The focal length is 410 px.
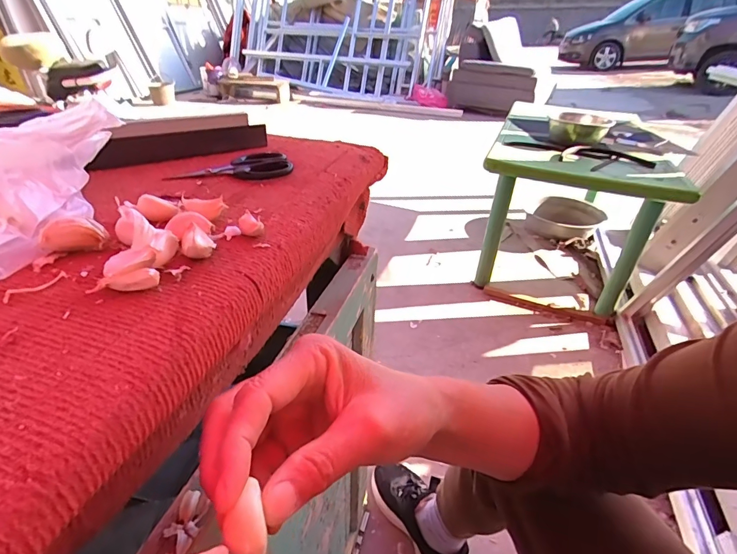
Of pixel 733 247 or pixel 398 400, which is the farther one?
pixel 733 247

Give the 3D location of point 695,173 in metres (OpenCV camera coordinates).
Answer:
(1.293, -0.407, 1.625)

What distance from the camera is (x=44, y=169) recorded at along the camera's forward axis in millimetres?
274

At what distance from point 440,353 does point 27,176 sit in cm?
118.4

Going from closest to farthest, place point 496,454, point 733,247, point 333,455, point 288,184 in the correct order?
point 333,455 < point 496,454 < point 288,184 < point 733,247

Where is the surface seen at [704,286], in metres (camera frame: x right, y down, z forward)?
(1.141, 0.031, 1.397)

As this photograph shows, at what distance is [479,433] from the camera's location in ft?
0.924

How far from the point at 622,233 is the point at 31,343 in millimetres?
2280

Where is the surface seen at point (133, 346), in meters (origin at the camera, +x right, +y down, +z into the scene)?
(-0.106, 0.031, 0.186)

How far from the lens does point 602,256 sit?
69.29 inches

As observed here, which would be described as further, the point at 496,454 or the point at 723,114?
the point at 723,114

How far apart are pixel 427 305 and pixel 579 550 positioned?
1.106 meters

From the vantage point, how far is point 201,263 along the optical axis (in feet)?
0.824

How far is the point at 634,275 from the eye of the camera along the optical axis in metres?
1.426

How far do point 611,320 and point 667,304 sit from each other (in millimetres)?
164

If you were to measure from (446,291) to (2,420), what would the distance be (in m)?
1.487

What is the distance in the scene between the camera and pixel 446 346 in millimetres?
1340

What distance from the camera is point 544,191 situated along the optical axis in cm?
215.5

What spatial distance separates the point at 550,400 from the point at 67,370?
32.2 cm

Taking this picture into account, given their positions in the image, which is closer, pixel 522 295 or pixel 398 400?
pixel 398 400

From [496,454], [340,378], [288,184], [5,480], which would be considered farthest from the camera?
[288,184]

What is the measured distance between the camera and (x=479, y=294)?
1.552m

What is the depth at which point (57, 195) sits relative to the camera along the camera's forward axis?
11.05 inches
